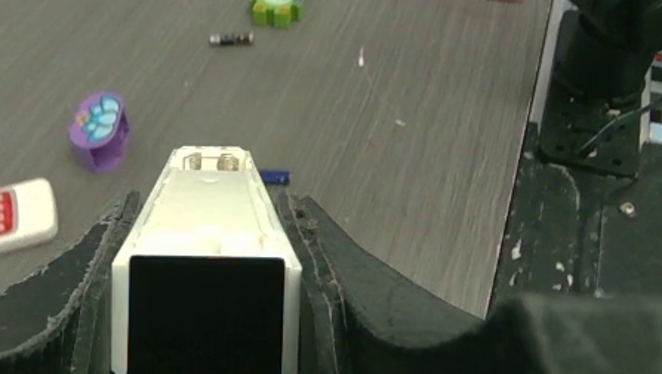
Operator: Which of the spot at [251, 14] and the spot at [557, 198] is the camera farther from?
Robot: The spot at [251, 14]
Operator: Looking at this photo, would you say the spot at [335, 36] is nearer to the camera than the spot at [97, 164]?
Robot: No
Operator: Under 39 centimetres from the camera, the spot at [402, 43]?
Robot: No
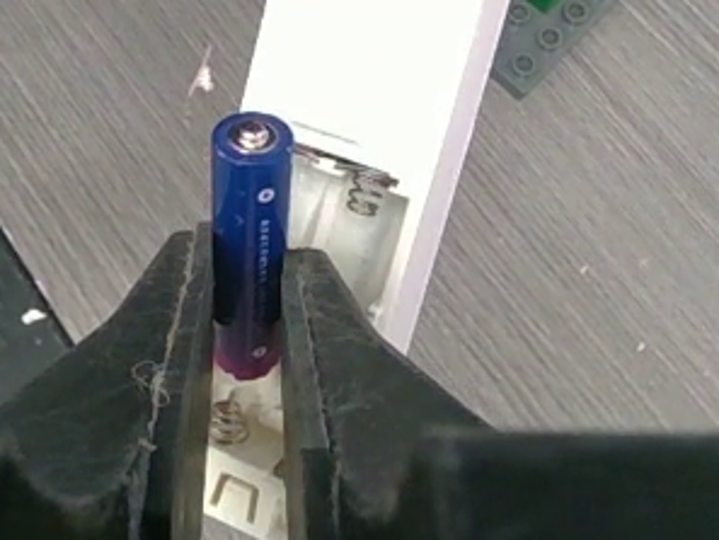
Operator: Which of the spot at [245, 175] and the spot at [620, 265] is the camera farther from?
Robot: The spot at [620, 265]
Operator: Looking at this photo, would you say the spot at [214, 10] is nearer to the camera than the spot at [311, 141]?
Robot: No
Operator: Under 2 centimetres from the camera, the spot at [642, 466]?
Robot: No
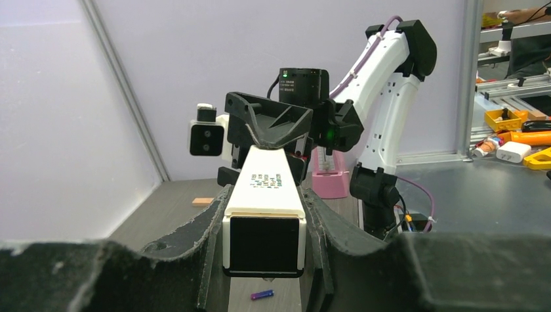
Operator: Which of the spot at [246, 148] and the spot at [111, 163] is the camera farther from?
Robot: The spot at [111, 163]
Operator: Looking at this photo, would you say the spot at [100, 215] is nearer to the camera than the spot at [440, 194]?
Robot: No
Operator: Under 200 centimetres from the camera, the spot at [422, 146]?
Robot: Yes
